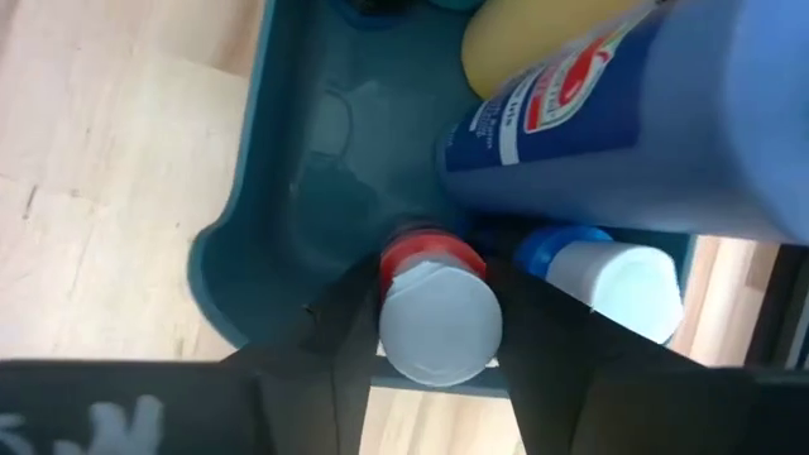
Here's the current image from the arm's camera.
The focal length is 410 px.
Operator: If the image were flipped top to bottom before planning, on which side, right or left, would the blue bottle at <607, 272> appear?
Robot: right
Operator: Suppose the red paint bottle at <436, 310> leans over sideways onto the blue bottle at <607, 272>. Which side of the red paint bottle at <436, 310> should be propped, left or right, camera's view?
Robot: right
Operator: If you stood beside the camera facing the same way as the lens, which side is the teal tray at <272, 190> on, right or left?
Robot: left
